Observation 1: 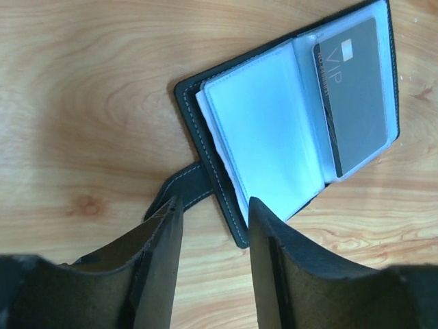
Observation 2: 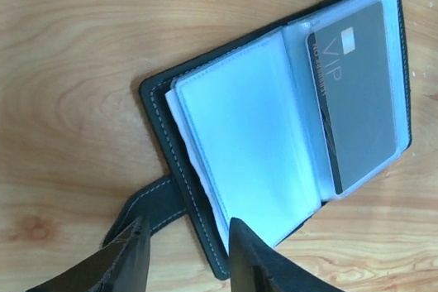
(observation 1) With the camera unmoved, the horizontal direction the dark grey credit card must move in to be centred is left.
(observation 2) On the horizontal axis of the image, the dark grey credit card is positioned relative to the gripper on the right.
